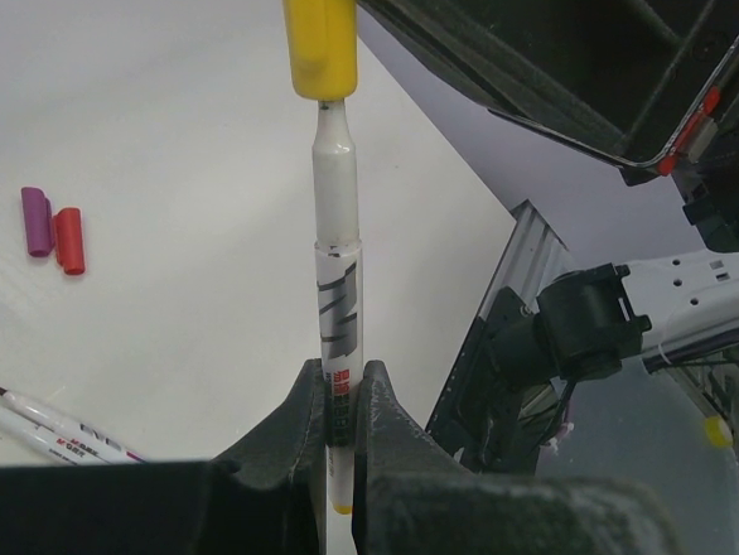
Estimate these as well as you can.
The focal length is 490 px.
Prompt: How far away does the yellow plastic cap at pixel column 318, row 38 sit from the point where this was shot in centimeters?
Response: 7.2

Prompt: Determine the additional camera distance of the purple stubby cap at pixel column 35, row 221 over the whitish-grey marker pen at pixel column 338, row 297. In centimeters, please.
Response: 17.8

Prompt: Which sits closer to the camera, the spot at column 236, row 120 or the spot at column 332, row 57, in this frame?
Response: spot at column 332, row 57

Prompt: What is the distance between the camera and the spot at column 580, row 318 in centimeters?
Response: 40.2

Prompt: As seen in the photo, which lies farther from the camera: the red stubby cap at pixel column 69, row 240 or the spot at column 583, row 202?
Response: spot at column 583, row 202

